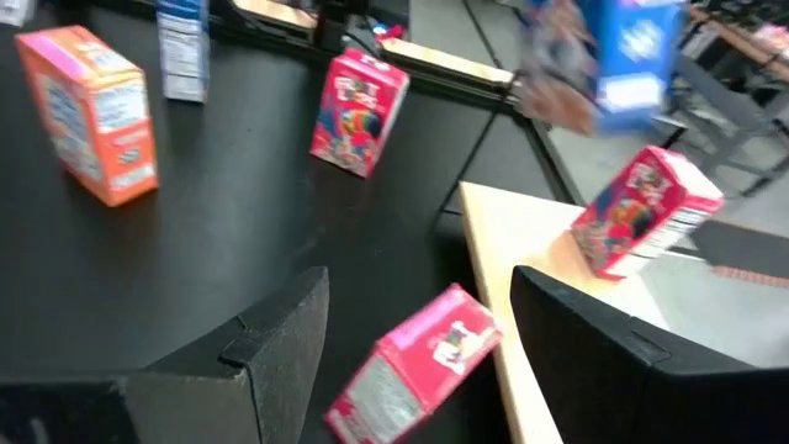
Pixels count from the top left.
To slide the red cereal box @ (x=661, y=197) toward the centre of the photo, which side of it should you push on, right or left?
Right.
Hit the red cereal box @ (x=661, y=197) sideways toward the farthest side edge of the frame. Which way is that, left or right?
Left.
